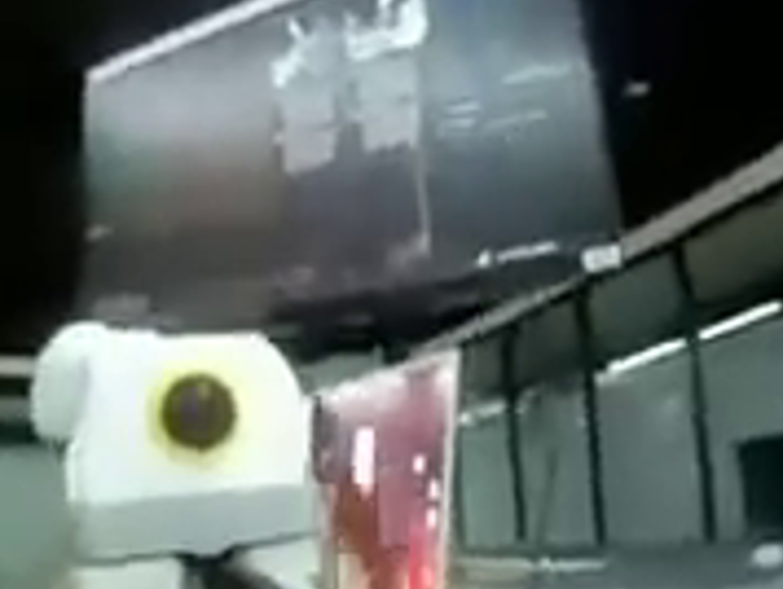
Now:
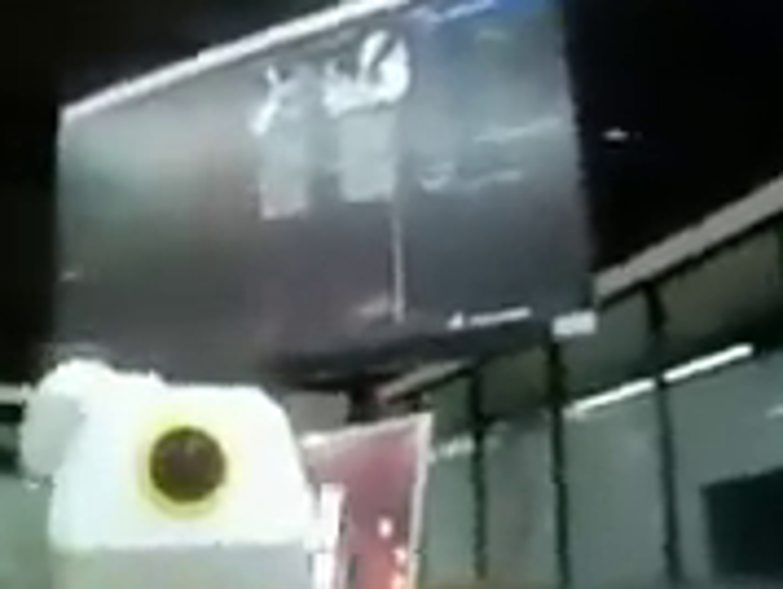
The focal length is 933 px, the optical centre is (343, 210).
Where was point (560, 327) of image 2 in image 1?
[588, 261]
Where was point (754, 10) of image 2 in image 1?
out of view
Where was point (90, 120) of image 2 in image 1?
[114, 82]
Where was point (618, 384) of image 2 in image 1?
[648, 345]
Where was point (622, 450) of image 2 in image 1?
[655, 410]
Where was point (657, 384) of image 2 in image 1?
[688, 343]
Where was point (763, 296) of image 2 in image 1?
out of view
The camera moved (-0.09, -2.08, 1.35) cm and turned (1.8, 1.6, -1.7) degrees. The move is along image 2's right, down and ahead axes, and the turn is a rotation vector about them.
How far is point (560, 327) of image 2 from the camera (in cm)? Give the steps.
Same point in image 1: (588, 261)
Lens distortion: small
With the camera's turn undone = (588, 261) rotated by (-1.8, -1.6, 1.7) degrees = (559, 297)
Parallax in y = 297 − 327 = -30 px
Pixels from centre = 297 − 210 = 87 px
Depth = (focal length × move down − pixels from centre × move ahead) / parallax = (933 × (-2.08) − 87 × 1.35) / (-30) = (-1940.64 − 117.45) / (-30) = -2058.09 / (-30) = 68.6 cm
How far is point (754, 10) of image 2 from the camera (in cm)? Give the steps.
Same point in image 1: out of view, so can't triangulate
Depth ≈ 268.9 cm
